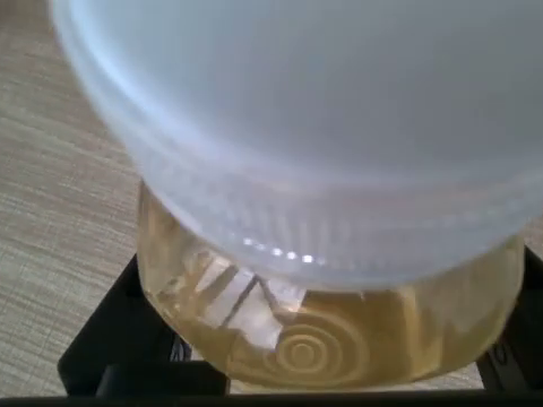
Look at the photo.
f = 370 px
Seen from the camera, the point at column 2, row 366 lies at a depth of 7.8 inches.
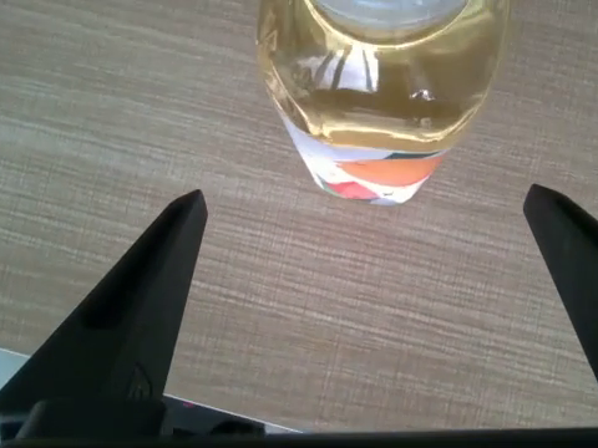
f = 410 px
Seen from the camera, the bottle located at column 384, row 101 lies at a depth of 3.6 inches.
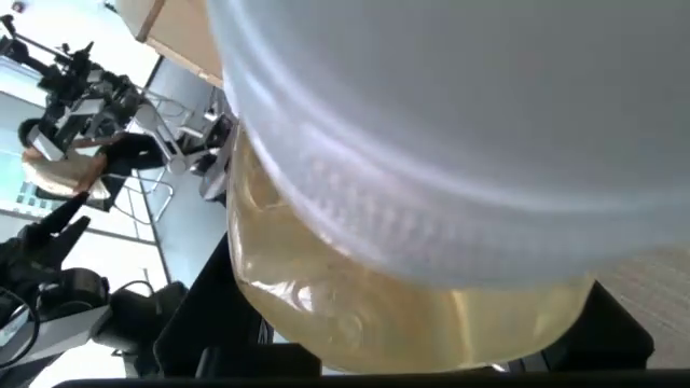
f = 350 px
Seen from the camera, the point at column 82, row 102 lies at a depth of 59.4 inches.
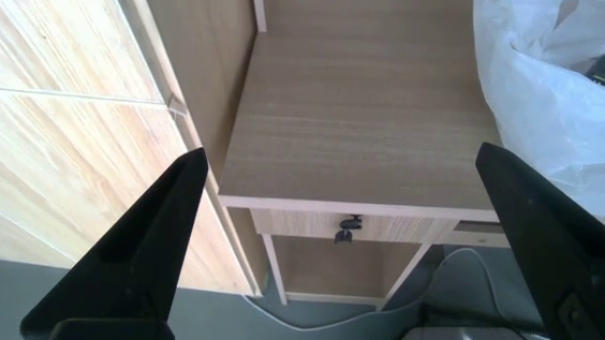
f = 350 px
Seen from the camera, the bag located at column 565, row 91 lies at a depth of 12.8 inches.
